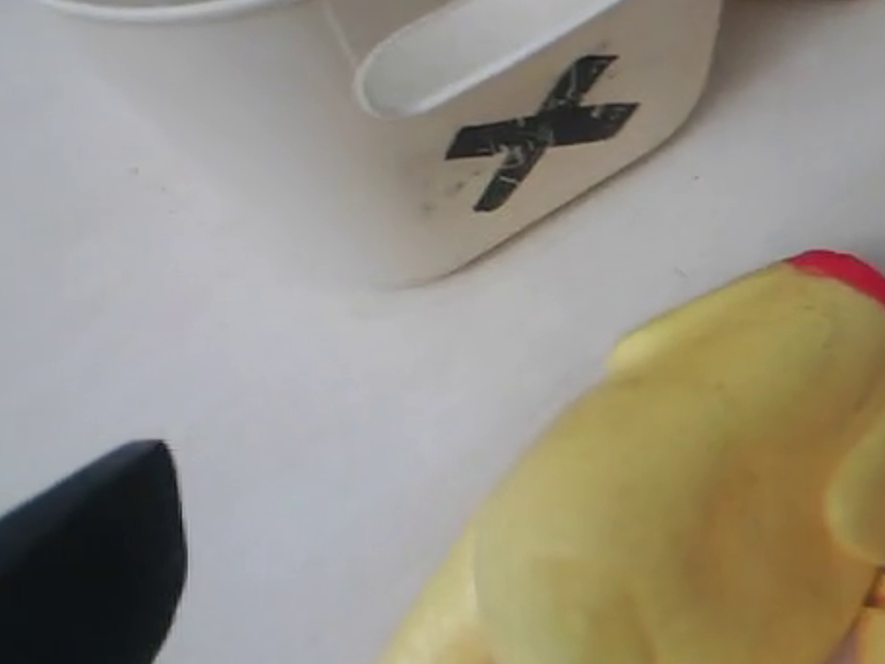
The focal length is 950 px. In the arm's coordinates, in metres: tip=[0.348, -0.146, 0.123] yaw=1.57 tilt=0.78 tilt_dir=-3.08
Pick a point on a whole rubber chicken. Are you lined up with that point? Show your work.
Whole rubber chicken: at (674, 560)
Where the gripper would land if lowered straight down: (585, 570)
Error right in the picture ~ 0.017 m
Error up in the picture ~ 0.002 m
Picture right, in the arm's axes = (cos(yaw), sin(yaw)) = (cos(1.57), sin(1.57)) = (0.001, 1.000)
Picture up, in the arm's axes = (-sin(yaw), cos(yaw)) = (-1.000, 0.001)
Move = error right * picture right + error up * picture up = 0.017 * (0.001, 1.000) + 0.002 * (-1.000, 0.001) = (-0.002, 0.017) m
Target = tip + move = (0.348, -0.146) + (-0.002, 0.017) = (0.346, -0.129) m
Length of the move = sqrt((-0.002)**2 + 0.017**2) = 0.017 m
Lined up (within 0.02 m)? 0.017 < 0.02, so yes
